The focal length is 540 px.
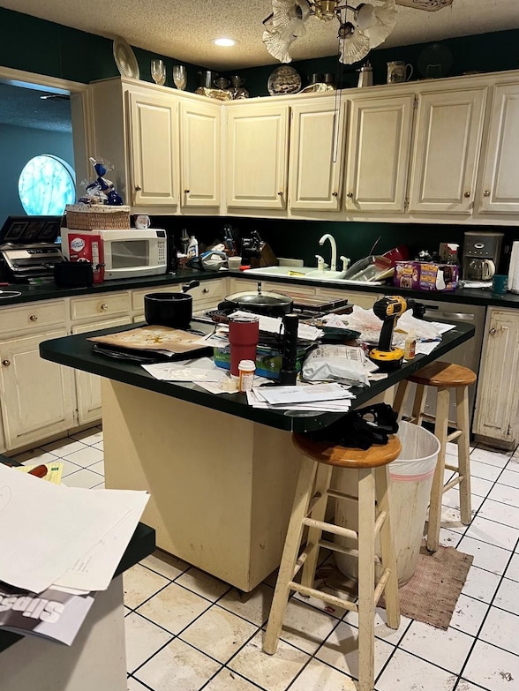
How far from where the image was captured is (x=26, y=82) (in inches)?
134

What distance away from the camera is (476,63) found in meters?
3.59

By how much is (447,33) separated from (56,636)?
4032mm

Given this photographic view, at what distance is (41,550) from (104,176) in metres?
3.37

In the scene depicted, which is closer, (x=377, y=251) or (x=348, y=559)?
(x=348, y=559)

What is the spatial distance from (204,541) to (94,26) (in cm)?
328

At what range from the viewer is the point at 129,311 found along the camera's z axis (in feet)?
11.4

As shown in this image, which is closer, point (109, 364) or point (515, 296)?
point (109, 364)

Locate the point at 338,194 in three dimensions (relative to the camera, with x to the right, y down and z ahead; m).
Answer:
(0.57, -1.09, 3.93)

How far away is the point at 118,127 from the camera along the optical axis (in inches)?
144

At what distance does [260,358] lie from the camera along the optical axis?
1.64m

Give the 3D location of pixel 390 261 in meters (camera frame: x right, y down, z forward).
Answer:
(0.92, -0.59, 3.81)

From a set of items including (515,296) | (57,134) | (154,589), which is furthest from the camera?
(57,134)

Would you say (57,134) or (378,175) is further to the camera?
(57,134)

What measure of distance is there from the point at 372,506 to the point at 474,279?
8.10ft

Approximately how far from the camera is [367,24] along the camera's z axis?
2.04 m

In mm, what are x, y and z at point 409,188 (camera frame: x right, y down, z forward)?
(1008, -1053, 3650)

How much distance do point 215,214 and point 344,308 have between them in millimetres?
2452

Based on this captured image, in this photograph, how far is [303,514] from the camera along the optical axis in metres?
1.65

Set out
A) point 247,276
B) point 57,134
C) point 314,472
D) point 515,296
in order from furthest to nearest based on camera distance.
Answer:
point 57,134 → point 247,276 → point 515,296 → point 314,472

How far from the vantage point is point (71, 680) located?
0.88 metres

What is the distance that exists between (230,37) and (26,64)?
134 cm

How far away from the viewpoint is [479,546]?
92.9 inches
